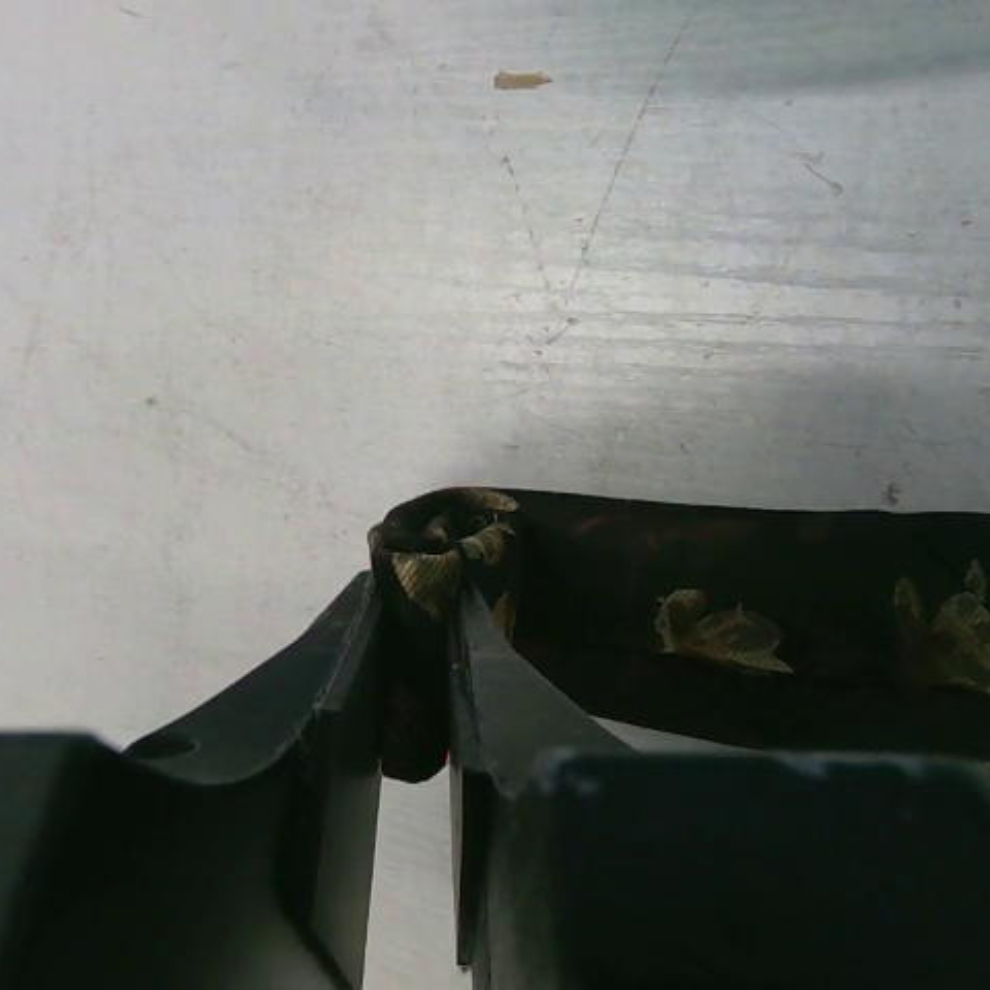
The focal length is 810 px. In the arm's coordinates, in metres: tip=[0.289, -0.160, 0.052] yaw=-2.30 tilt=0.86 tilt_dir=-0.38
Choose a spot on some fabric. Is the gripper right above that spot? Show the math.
Fabric: at (741, 628)
Going straight down, the gripper lands at: (489, 564)
Offset right in the image: about 0.054 m
Offset up in the image: about -0.007 m
Image right, in the arm's axes = (cos(yaw), sin(yaw)) = (cos(-2.30), sin(-2.30)) = (-0.666, -0.746)
Image up, in the arm's axes = (-sin(yaw), cos(yaw)) = (0.746, -0.666)
Move = offset right * image right + offset up * image up = 0.054 * (-0.666, -0.746) + (-0.007) * (0.746, -0.666) = (-0.041, -0.036) m
Target = tip + move = (0.289, -0.160) + (-0.041, -0.036) = (0.248, -0.196) m
Length of the move = sqrt((-0.041)^2 + (-0.036)^2) = 0.055 m
Lined up (within 0.02 m)? 0.055 >= 0.02, so no
